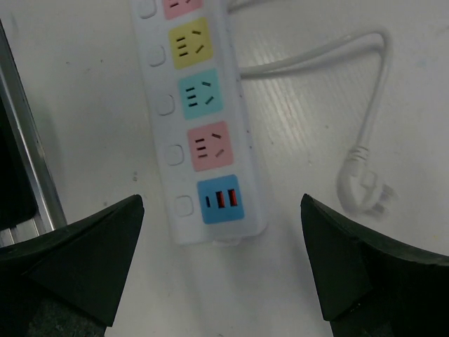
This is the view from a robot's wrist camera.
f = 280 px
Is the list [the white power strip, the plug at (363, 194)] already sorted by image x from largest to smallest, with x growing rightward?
no

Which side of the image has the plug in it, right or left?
right

